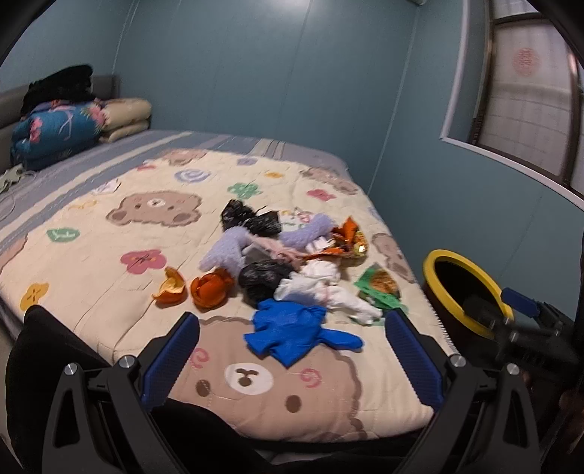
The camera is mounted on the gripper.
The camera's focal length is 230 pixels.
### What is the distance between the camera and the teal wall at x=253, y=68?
1.455 metres

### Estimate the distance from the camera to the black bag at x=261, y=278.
0.277 metres

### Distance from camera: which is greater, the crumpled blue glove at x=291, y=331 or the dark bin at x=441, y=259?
the dark bin

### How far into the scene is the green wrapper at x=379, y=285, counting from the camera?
0.329 metres

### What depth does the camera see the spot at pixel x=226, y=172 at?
0.719 metres

